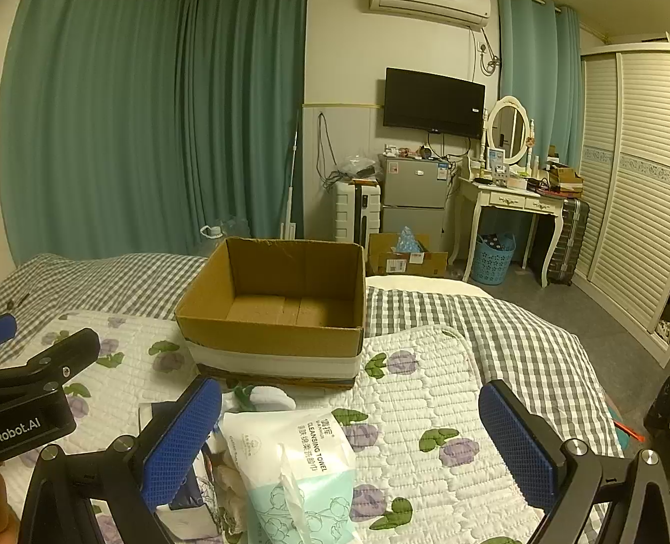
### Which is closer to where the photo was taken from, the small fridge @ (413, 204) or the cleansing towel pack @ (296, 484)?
cleansing towel pack

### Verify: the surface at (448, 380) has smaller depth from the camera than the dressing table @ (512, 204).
yep

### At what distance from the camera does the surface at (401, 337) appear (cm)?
44.6

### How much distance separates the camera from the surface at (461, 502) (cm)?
22.1

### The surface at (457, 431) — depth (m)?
0.302

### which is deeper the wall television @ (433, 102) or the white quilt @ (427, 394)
wall television

